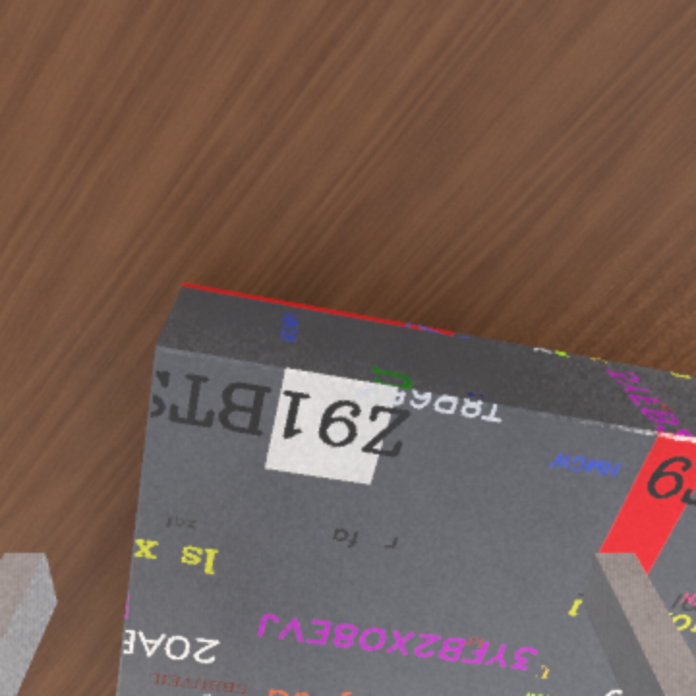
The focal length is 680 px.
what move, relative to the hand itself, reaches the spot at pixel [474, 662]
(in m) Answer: right by 0.044, down by 0.088, forward by 0.053
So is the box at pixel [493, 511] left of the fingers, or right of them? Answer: right
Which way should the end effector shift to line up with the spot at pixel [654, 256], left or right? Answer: right
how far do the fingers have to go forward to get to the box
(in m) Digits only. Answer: 0.053
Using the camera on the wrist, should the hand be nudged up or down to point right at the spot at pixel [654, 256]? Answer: up
